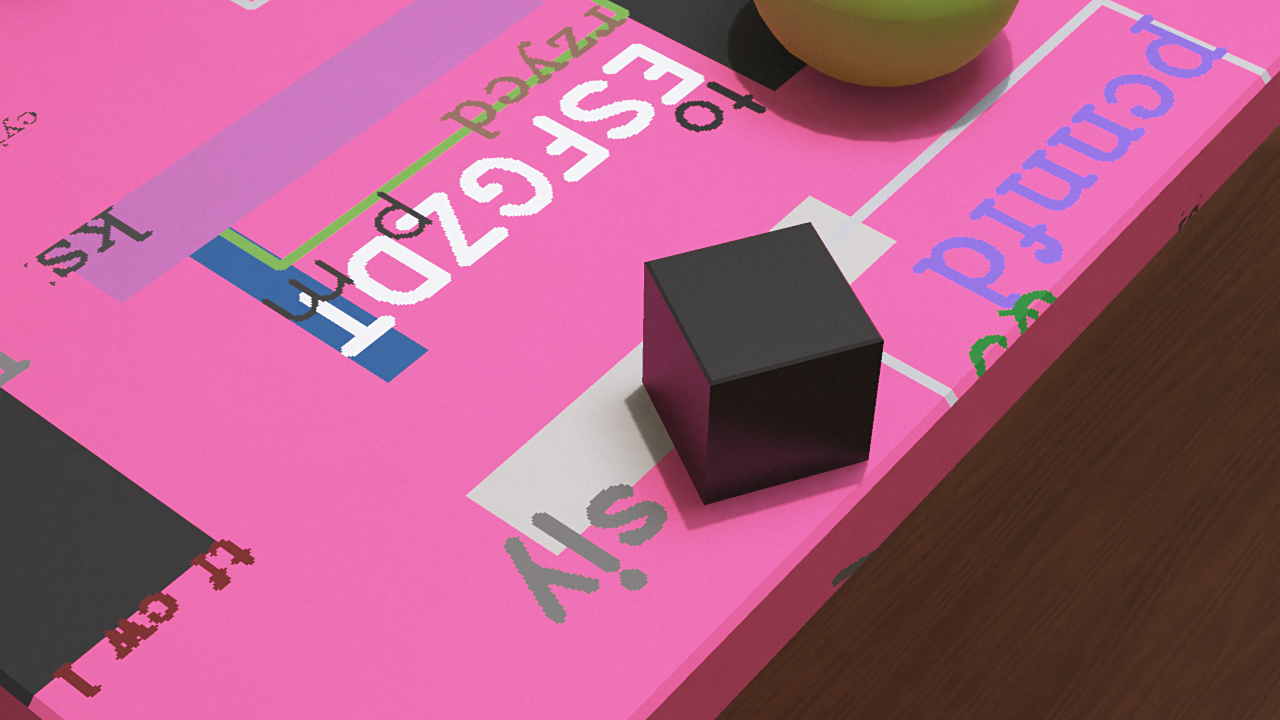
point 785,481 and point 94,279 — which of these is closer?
point 785,481

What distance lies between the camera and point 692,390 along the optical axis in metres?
0.447

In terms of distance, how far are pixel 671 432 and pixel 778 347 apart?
0.136 ft

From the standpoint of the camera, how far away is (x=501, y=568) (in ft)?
1.472

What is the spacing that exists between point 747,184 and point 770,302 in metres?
0.089

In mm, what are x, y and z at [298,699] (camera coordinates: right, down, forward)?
(-67, 66, 425)

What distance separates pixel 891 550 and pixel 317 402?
0.804 metres

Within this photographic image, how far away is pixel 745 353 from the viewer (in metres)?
0.439

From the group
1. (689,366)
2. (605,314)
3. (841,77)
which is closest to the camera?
(689,366)

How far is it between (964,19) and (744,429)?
0.135 meters

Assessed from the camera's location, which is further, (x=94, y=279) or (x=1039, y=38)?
(x=1039, y=38)

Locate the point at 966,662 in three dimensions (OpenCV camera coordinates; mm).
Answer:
(179, 166, 1194)

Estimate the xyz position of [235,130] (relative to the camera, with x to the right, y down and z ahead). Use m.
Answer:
(-0.101, -0.057, 0.545)

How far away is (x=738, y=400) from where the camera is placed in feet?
1.444

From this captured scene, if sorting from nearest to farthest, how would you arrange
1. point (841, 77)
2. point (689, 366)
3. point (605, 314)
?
point (689, 366) < point (605, 314) < point (841, 77)

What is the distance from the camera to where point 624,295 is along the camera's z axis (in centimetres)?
50.5

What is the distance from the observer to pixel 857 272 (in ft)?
1.677

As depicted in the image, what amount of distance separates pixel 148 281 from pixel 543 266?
0.092 metres

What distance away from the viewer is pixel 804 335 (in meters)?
0.443

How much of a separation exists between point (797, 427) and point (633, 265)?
7.7 centimetres

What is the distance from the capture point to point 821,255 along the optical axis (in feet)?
1.508

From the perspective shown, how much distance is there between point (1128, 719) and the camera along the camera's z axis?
1169 millimetres
